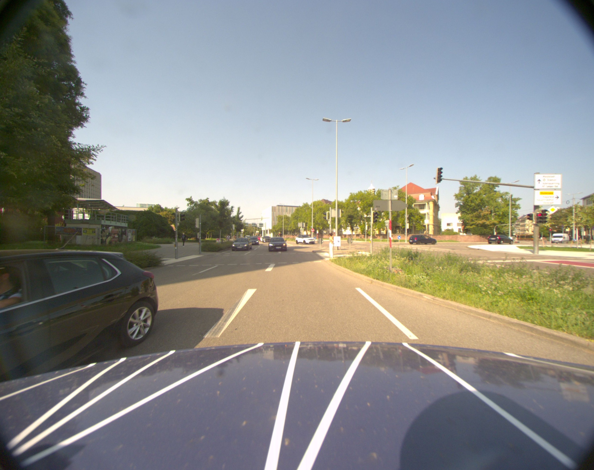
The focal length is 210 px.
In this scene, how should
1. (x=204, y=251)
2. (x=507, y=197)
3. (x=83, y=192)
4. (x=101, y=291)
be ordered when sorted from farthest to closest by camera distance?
(x=507, y=197), (x=204, y=251), (x=83, y=192), (x=101, y=291)

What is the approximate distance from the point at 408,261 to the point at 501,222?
81.9 m

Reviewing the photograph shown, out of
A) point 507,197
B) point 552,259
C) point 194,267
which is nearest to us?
point 194,267

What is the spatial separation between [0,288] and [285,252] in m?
18.0

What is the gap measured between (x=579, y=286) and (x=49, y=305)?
31.4ft

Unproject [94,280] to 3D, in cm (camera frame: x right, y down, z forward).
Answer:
(-260, 56, 267)

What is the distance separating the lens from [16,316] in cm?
194

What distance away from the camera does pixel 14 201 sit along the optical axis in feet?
19.4

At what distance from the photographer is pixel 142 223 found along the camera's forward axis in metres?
38.6

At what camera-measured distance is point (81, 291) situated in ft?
9.45

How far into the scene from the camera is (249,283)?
7.50 m

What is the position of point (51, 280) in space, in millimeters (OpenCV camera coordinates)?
(-2691, 467, 2277)

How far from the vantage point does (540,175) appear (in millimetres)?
15684

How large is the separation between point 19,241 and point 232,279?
99.4 feet

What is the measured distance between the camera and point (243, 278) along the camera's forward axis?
8378 millimetres

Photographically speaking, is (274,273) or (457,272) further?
(274,273)

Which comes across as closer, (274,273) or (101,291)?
(101,291)

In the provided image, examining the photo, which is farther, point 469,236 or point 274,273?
point 469,236

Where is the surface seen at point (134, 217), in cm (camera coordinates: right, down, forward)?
(-3015, -369, 3846)

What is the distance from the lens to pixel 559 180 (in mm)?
15649

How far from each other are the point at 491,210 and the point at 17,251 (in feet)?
372

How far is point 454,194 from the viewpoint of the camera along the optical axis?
74.5m

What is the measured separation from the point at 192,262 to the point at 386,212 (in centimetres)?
1248
